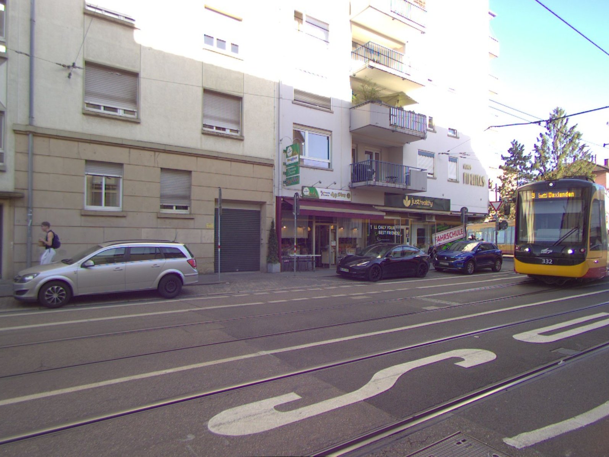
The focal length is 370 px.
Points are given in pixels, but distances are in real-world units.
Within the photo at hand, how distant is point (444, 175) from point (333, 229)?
30.7ft

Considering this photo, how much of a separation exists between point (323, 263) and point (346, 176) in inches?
178

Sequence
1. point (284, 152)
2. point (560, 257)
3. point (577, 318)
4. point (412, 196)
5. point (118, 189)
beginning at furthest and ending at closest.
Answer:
point (412, 196) → point (284, 152) → point (118, 189) → point (560, 257) → point (577, 318)

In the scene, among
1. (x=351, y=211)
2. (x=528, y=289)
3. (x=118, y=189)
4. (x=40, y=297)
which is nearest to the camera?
(x=40, y=297)

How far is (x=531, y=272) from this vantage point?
1498cm

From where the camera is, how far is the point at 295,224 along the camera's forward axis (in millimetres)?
18312

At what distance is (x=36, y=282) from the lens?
329 inches

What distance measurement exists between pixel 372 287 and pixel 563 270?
613cm

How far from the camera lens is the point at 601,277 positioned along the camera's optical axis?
1455 centimetres

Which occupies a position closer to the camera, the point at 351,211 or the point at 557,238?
the point at 557,238

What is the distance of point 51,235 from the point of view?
1079 centimetres

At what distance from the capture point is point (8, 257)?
36.3 feet

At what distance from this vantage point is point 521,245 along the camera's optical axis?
41.9 feet

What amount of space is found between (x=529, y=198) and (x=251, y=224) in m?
10.6

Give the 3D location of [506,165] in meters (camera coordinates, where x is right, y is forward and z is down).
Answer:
(31.00, 59.02, -9.31)

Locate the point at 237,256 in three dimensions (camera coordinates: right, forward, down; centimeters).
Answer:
(-289, 1595, 114)

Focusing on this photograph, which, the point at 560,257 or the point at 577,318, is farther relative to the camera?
the point at 560,257

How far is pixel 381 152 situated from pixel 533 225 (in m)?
9.77

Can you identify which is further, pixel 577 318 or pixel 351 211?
pixel 351 211

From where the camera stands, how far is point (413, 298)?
9.29m

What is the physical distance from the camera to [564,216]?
13.1m

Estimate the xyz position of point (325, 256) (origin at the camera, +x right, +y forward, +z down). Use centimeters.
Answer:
(108, 1964, 140)

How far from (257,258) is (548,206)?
11.1 m
